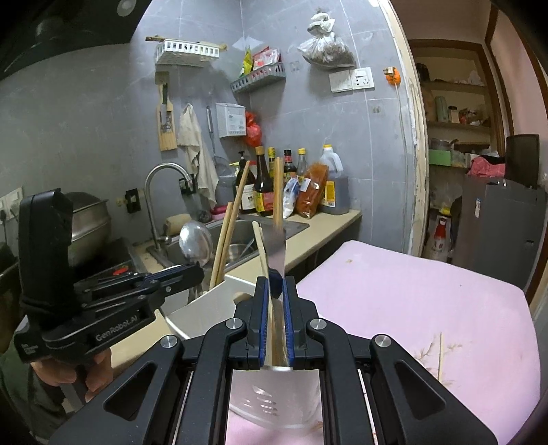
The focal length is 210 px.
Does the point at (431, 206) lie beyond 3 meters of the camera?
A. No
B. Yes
A

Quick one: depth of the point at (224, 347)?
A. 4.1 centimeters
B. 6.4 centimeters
B

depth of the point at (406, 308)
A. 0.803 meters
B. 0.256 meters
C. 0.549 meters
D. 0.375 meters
B

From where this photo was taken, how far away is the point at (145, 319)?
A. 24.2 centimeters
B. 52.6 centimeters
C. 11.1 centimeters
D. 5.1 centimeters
C

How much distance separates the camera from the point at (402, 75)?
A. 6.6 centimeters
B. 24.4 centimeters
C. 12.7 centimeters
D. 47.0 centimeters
D

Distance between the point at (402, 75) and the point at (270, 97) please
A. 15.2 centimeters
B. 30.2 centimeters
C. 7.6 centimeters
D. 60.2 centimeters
D

